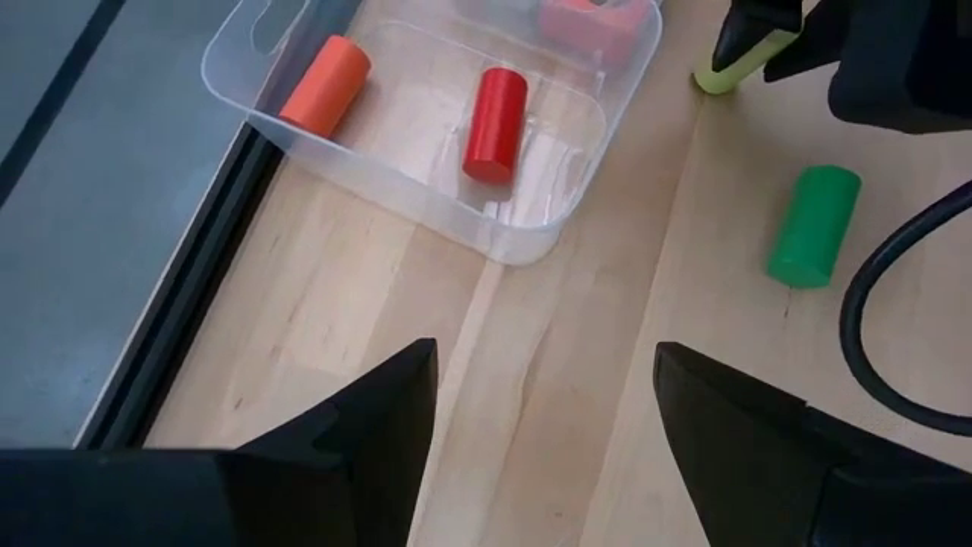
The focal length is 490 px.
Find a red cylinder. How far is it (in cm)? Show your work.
Position in the image: (491, 154)
Endpoints: (485, 181), (508, 71)
Apparent span = √((508 - 485)² + (181 - 71)²) = 112 px
Physical span ≈ 6.4 cm
Distance from the camera = focal length × physical span / apparent span = 490 × 6.4 / 112 = 28.0 cm
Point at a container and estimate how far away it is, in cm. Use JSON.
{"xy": [430, 40], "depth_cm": 32.8}
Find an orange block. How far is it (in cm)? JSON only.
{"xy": [331, 82], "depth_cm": 29.0}
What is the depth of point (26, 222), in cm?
123.2
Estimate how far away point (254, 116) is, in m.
0.242
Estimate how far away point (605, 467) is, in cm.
25.7
